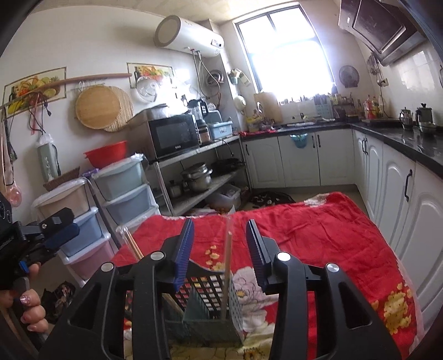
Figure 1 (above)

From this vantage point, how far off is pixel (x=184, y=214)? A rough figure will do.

121 cm

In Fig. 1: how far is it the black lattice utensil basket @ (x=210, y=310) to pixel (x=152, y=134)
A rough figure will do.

99 cm

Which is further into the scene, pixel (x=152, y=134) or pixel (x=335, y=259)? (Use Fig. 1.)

Pixel (x=152, y=134)

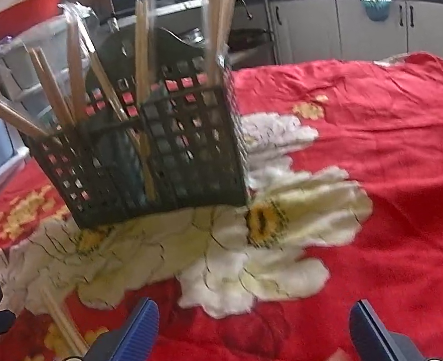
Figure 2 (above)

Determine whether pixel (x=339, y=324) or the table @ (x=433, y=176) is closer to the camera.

Pixel (x=339, y=324)

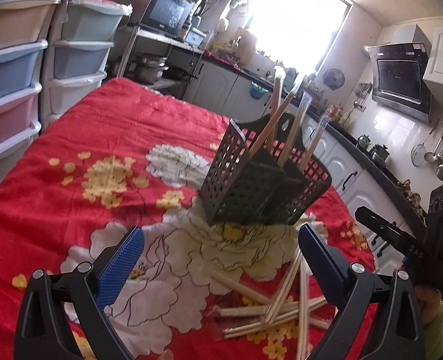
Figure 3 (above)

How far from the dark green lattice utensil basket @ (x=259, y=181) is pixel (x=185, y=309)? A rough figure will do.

16 cm

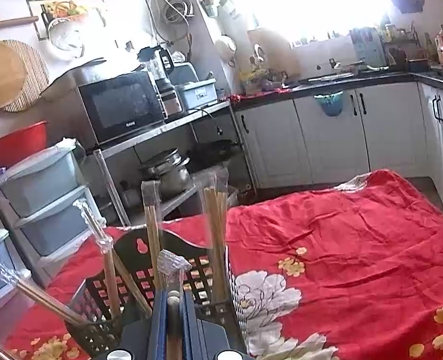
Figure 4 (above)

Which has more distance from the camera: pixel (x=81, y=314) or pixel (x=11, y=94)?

Pixel (x=11, y=94)

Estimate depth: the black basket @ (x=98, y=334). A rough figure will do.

25 cm

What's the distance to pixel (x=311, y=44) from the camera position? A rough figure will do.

211 cm

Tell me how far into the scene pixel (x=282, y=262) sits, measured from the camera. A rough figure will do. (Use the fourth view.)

43 cm

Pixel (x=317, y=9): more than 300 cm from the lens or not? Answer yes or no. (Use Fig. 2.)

No

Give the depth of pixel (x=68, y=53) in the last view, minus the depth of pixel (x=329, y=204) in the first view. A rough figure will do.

90 cm

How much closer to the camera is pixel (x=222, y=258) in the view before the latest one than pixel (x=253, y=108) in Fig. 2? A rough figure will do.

20 cm

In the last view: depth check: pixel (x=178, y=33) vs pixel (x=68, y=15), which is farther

Pixel (x=178, y=33)

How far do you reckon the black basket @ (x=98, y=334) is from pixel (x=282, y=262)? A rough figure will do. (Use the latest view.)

28 cm

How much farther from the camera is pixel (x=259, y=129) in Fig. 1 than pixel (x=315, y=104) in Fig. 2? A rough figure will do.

168 cm

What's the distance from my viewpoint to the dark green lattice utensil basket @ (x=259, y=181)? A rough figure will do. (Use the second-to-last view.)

22 cm

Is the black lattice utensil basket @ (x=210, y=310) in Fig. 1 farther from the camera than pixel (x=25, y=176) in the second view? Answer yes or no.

No

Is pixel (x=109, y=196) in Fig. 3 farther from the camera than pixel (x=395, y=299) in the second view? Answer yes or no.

Yes

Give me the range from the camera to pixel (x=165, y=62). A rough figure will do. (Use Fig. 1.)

143 cm

